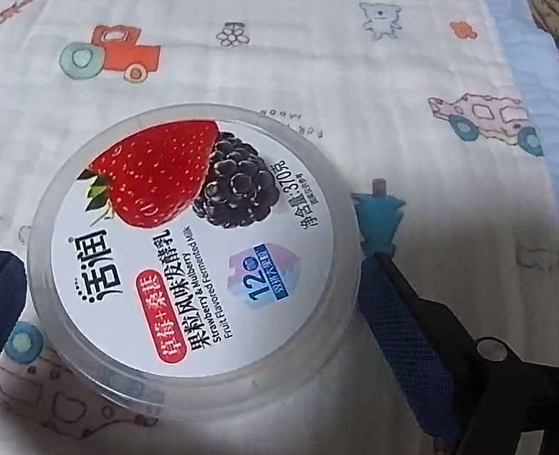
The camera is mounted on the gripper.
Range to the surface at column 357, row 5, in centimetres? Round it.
around 18 cm

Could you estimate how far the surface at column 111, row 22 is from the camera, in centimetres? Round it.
around 17 cm

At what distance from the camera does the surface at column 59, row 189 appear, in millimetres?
around 114 mm

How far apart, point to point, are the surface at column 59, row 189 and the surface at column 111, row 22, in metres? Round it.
around 0.10 m

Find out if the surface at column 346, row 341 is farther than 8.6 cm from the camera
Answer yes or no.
yes

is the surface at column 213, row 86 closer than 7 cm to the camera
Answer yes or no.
no

